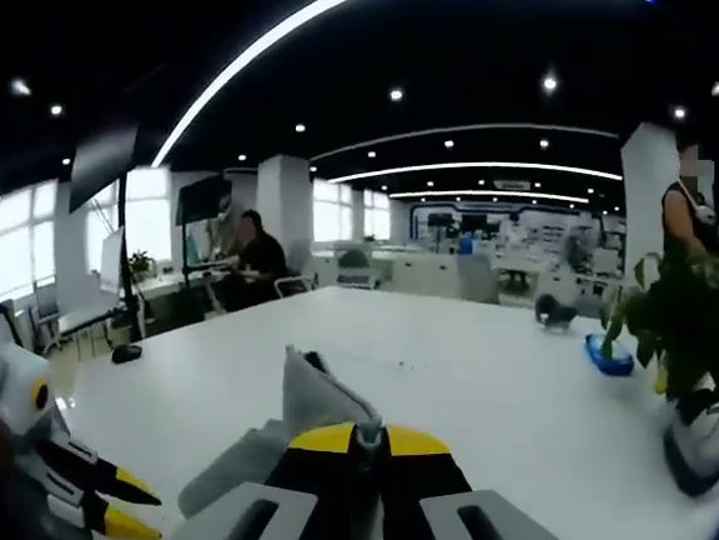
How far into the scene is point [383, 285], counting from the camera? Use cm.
approx. 288.5 cm
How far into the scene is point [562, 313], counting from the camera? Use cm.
approx. 58.5 cm
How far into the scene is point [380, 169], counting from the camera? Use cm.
approx. 505.5 cm
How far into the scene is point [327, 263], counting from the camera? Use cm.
approx. 296.2 cm
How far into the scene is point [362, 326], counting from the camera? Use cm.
approx. 72.3 cm
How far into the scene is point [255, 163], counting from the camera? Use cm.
approx. 433.1 cm
